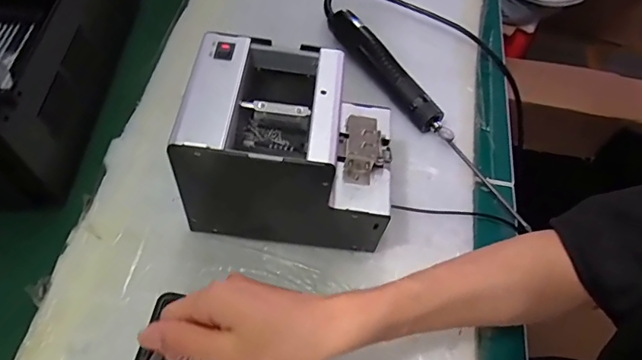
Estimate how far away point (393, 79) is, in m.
0.547
